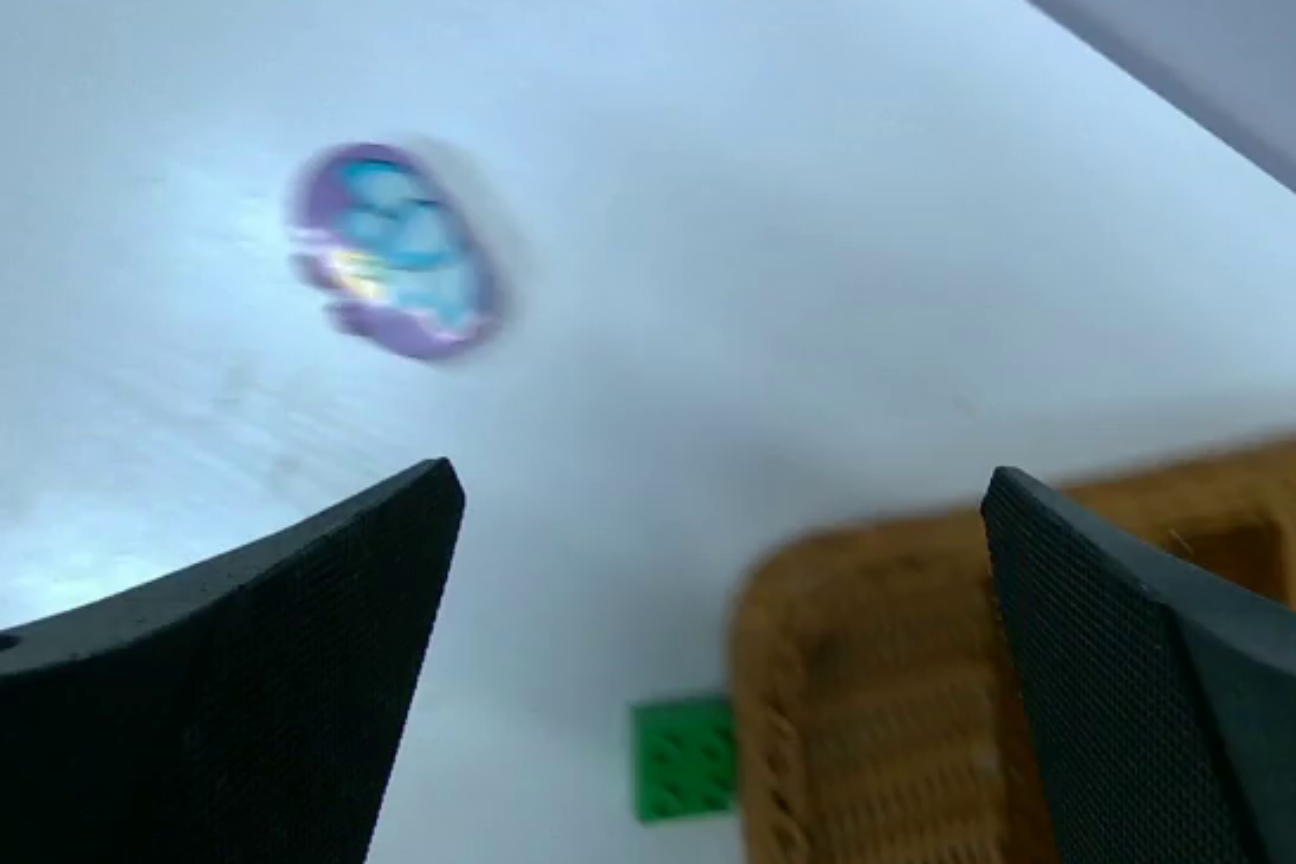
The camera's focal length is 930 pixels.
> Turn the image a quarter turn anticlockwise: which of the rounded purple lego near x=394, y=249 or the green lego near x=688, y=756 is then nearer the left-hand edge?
the rounded purple lego
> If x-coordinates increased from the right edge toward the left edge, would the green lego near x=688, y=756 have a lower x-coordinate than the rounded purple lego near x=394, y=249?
yes
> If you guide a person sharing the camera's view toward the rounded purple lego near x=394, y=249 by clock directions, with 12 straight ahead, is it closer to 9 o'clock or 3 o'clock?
9 o'clock
